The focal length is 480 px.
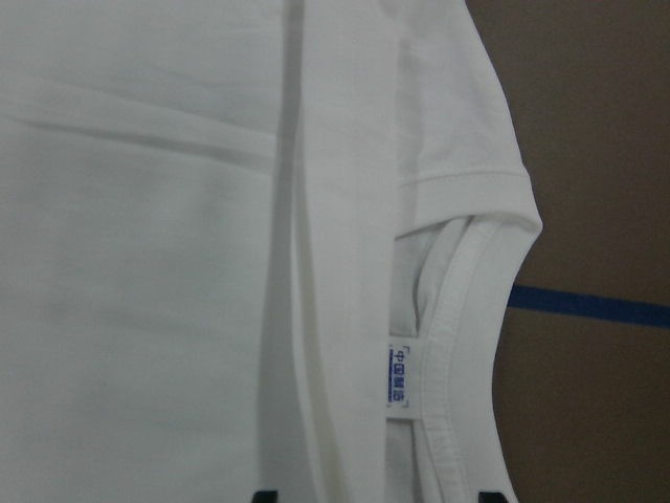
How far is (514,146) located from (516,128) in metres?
0.012

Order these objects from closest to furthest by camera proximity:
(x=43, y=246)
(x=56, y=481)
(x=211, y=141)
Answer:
(x=56, y=481) → (x=43, y=246) → (x=211, y=141)

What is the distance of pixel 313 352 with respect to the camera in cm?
18.6

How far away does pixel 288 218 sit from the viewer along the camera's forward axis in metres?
0.202

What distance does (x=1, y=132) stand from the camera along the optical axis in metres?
0.199

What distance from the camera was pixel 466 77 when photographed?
0.764ft

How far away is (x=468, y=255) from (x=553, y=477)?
0.091 m

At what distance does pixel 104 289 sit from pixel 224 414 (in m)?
0.066

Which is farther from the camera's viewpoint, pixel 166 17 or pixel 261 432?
pixel 166 17

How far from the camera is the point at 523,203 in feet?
0.703

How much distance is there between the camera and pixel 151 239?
19.3 centimetres

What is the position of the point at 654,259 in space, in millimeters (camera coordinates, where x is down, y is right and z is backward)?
(4, 143, -217)

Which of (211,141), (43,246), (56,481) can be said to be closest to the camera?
(56,481)

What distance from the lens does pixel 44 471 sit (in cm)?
16.5

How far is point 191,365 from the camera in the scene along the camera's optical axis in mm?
180

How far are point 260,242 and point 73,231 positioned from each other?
0.238ft

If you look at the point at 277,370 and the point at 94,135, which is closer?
the point at 277,370

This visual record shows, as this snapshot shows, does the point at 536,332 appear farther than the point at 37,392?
Yes

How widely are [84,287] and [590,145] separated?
0.761 feet

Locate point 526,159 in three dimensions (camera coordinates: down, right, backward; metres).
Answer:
(-0.042, 0.088, -0.225)

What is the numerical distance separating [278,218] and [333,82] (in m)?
0.073

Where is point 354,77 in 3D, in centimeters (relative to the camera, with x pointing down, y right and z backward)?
(-8.1, 0.8, -22.7)

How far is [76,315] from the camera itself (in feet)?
0.593
